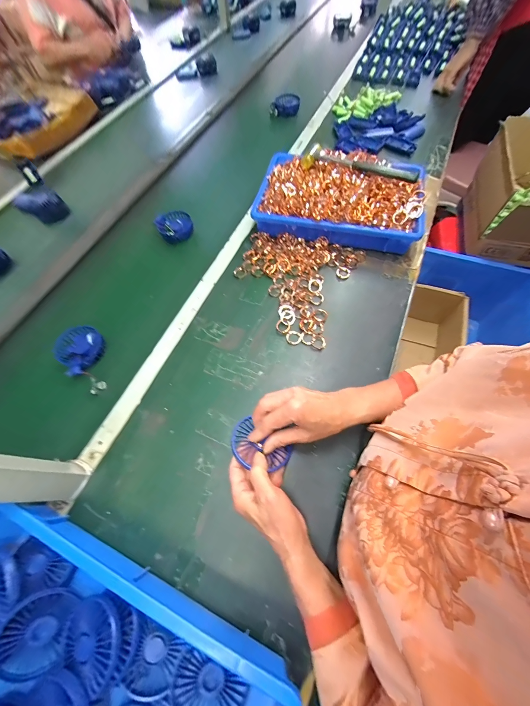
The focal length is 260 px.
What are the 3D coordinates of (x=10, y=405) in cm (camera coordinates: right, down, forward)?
(-48.9, 10.1, 50.5)

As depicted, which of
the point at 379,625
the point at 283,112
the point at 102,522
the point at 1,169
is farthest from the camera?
the point at 1,169

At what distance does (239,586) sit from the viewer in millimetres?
354

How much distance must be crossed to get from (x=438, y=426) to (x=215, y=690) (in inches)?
15.37

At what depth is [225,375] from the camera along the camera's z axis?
48.4 centimetres

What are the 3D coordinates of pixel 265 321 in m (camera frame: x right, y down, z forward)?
(0.002, -0.063, 0.529)

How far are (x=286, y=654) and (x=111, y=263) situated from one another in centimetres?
95.6

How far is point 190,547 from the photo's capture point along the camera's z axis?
14.65 inches

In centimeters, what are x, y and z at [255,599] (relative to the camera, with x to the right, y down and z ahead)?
(-1.3, 32.7, 34.7)

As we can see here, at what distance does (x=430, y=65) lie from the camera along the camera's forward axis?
96.7 centimetres

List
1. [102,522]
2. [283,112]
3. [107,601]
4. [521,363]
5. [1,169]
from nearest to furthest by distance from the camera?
[521,363] < [107,601] < [102,522] < [283,112] < [1,169]

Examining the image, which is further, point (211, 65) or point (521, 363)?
point (211, 65)

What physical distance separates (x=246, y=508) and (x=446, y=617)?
8.04 inches

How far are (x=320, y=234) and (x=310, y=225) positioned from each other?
0.106ft

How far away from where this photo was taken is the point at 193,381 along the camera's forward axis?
48.3 centimetres

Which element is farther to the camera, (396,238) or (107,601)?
(396,238)

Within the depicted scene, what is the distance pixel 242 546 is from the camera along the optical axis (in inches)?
14.71

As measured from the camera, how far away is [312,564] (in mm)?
294

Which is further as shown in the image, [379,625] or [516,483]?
[379,625]

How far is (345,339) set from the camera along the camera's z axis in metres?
0.517

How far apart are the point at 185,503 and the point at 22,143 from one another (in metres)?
1.236

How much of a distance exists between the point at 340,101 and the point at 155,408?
1.088 m

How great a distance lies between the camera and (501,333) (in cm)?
92.2
